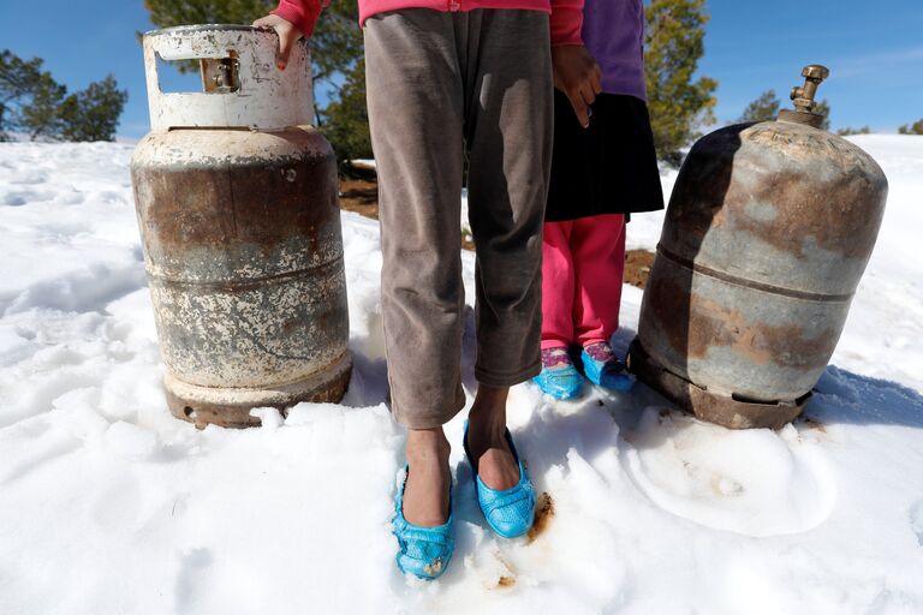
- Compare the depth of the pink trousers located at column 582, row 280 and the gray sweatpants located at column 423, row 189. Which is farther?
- the pink trousers
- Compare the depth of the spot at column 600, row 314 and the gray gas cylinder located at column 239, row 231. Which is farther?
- the spot at column 600, row 314
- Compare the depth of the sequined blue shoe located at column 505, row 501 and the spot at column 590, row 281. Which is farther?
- the spot at column 590, row 281
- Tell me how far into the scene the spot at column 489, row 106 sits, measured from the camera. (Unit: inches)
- roughly 29.9 in
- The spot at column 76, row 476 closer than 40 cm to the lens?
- no
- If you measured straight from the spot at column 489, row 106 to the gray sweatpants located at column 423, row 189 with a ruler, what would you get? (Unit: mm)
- roughly 123 mm
